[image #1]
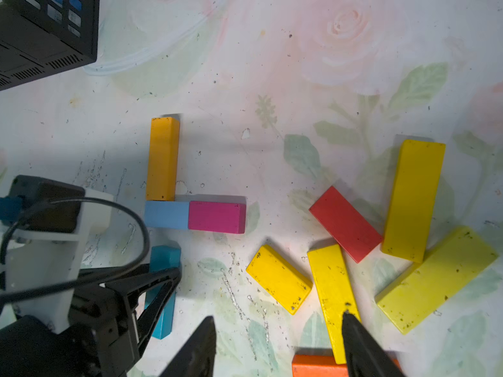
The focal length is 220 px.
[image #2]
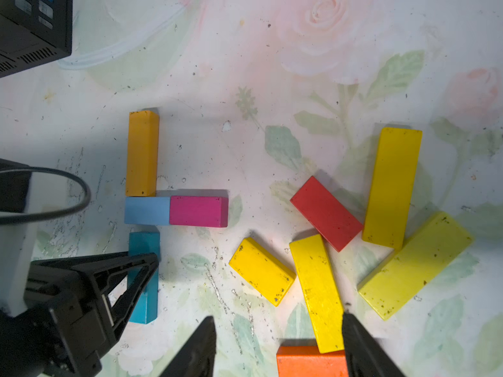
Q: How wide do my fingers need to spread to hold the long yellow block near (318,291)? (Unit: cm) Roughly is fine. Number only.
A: 3
